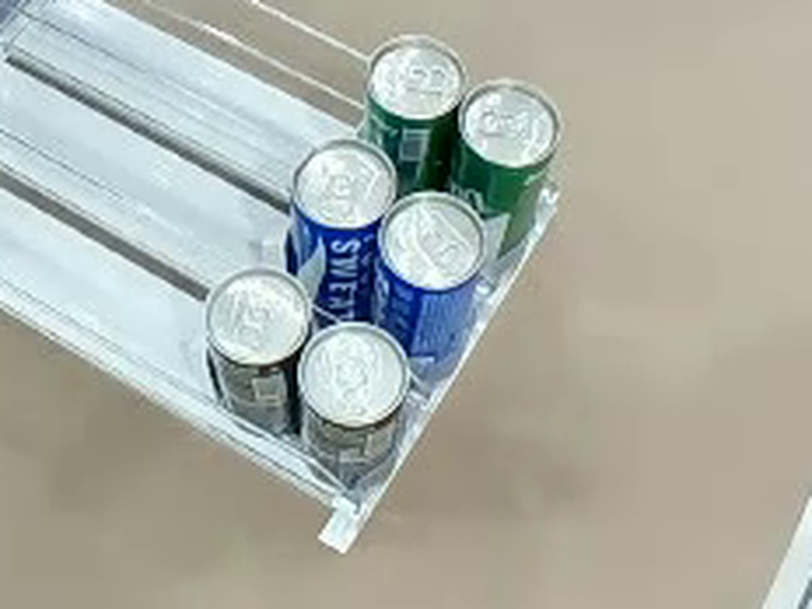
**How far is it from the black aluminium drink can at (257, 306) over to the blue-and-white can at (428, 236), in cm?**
About 8.8 centimetres, straight-line.

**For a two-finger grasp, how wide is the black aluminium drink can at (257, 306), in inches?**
I'd say 1.7 inches.

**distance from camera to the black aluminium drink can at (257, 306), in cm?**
60.2 centimetres or so.

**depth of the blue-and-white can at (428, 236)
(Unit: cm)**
It's 59.2 centimetres away.

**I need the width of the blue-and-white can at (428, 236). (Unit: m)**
Around 0.048 metres across.

